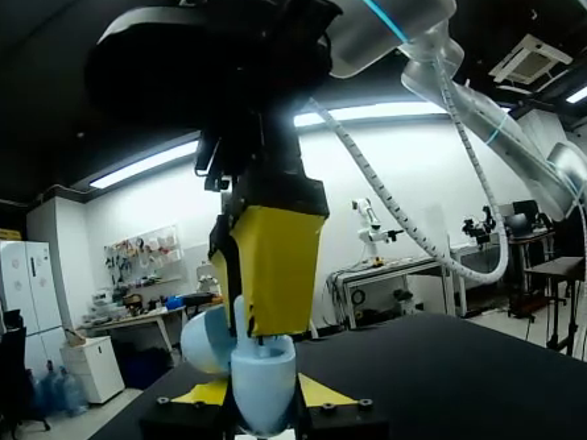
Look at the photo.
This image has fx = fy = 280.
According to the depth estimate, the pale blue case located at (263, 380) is 0.08 metres from the camera.
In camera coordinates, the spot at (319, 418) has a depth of 0.07 metres.
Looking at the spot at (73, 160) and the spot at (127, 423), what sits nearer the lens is the spot at (127, 423).
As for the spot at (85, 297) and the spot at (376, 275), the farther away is the spot at (85, 297).
